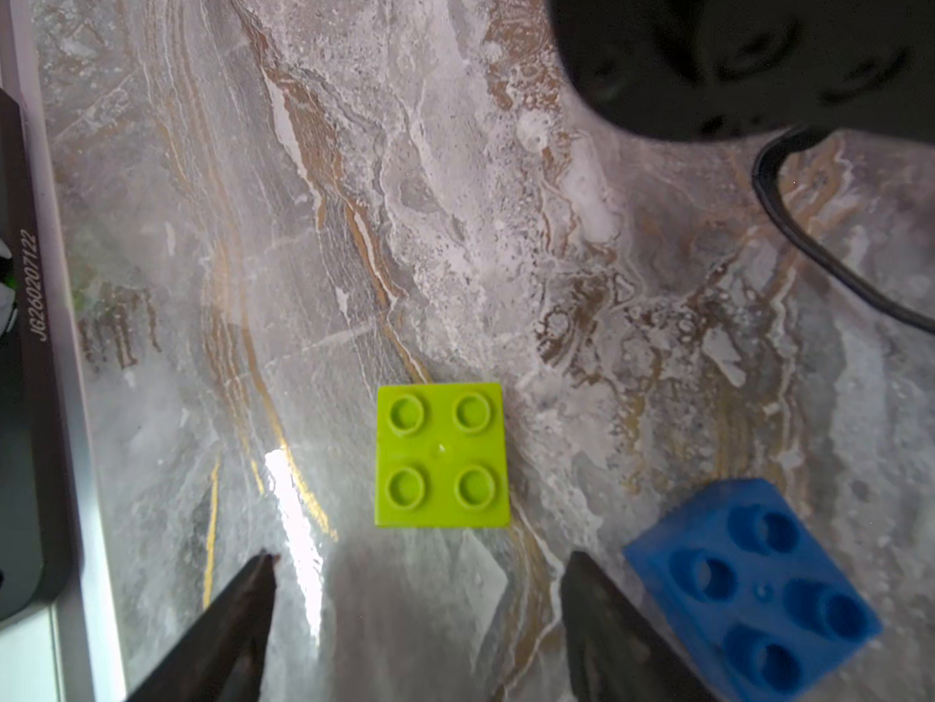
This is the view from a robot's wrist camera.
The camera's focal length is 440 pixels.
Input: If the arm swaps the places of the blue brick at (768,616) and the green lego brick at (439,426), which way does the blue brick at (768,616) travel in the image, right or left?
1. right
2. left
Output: 2
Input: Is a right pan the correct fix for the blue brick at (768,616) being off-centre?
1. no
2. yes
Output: 2
